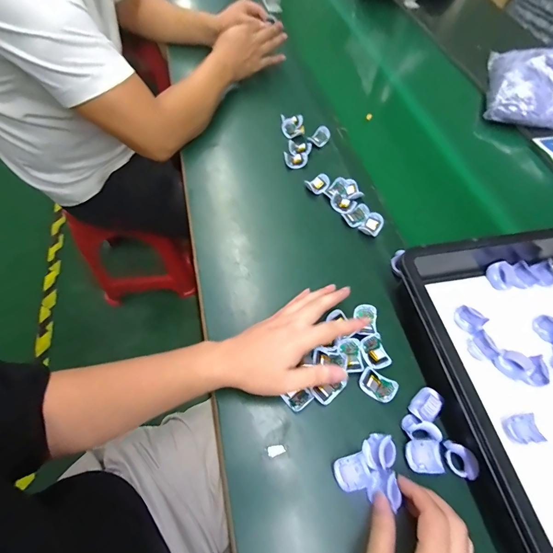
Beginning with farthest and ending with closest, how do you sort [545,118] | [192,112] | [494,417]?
1. [545,118]
2. [192,112]
3. [494,417]

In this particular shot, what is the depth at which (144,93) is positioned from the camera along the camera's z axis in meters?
0.535

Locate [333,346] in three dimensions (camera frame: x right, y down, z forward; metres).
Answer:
(0.074, 0.091, 0.421)

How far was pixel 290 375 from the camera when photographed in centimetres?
35.9

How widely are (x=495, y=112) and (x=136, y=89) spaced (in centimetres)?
72.8

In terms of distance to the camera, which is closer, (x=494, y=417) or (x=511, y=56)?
(x=494, y=417)

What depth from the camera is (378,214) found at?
0.531 metres

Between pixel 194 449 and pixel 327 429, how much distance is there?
21.9 centimetres

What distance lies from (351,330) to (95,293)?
116.0cm

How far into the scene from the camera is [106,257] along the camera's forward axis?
1.294m

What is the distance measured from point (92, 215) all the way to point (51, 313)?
1.811 feet

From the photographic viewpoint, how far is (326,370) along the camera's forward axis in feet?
1.202

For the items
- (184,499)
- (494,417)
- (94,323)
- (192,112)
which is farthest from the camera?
(94,323)

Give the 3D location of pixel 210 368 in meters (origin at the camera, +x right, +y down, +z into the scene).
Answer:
(-0.071, 0.100, 0.348)

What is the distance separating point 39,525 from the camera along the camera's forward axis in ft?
0.956

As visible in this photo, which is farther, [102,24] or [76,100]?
[102,24]

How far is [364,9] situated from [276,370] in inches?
50.05

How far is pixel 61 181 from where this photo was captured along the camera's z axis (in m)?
0.722

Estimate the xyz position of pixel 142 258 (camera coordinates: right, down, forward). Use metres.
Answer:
(-0.554, -0.073, 1.327)

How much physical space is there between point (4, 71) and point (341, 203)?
0.583m

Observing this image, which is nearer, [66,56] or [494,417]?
[494,417]

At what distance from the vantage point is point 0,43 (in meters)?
0.438

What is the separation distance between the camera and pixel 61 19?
428 millimetres
